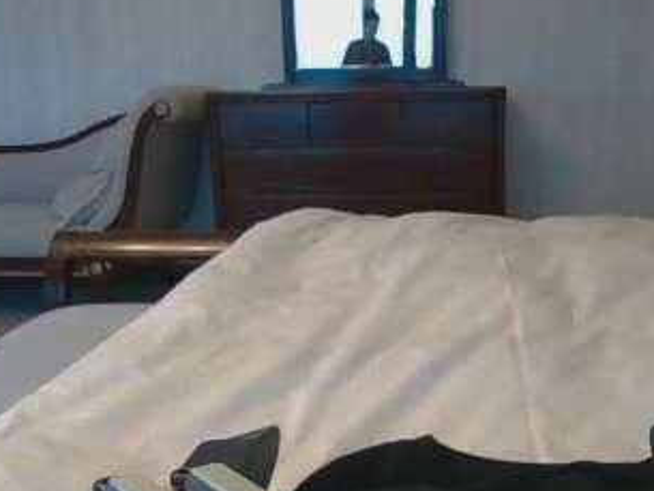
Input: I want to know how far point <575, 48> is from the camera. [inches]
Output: Close to 139.7 in.
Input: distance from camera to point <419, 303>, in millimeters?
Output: Approximately 1090 mm.
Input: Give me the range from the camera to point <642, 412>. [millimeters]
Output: Roughly 714 mm from the viewpoint.
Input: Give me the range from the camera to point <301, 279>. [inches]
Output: Its depth is about 52.1 in.
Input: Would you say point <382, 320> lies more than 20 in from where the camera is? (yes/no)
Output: Yes
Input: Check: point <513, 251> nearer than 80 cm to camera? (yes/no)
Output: No
